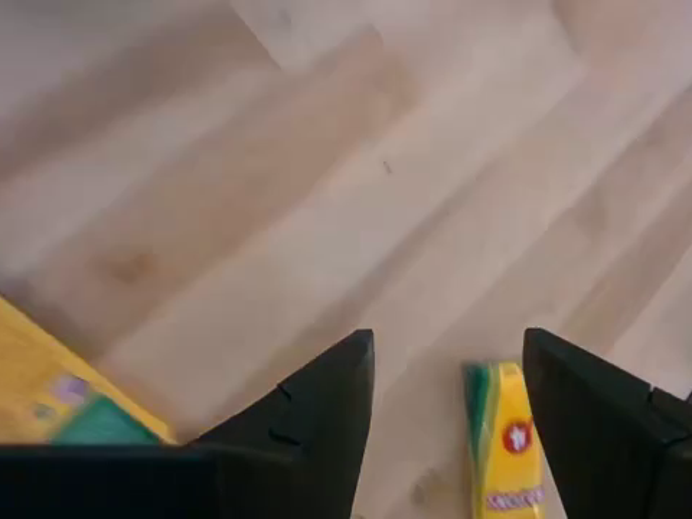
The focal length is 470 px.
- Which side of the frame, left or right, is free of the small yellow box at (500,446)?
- Left.
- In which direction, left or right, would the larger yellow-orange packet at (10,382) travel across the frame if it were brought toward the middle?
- Right.
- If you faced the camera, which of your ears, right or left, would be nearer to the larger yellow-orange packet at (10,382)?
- Right.
